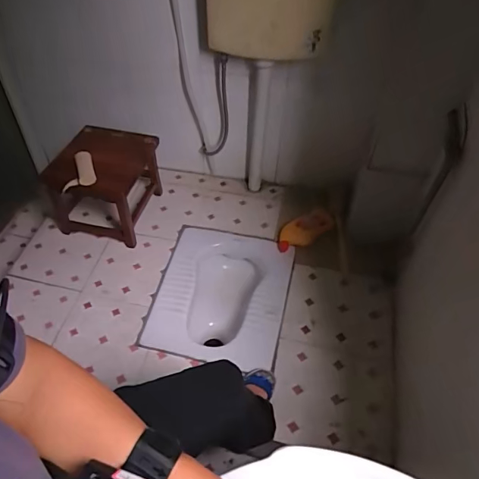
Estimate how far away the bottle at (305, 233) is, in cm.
150.9
